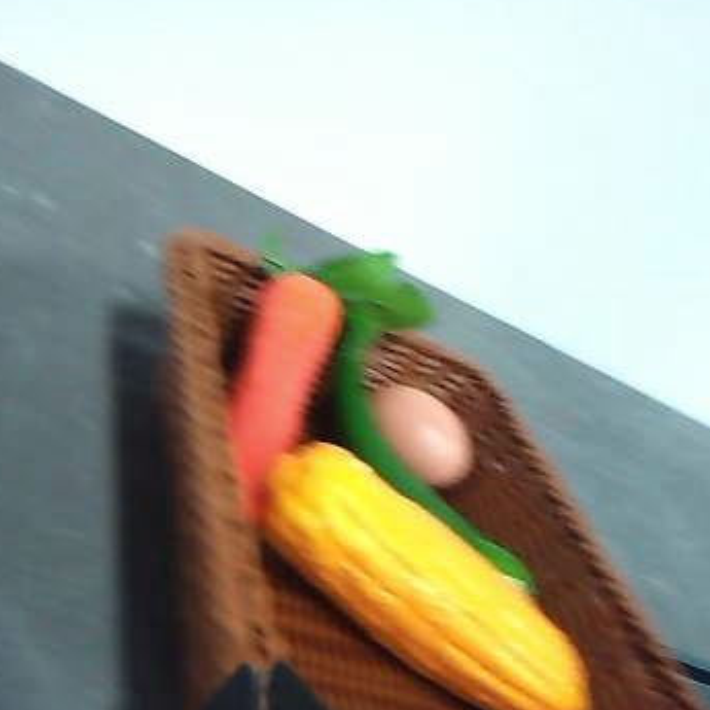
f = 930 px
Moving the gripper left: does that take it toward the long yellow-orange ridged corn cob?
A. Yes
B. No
B
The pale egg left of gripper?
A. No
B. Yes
A
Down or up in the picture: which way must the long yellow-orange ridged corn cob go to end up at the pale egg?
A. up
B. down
A
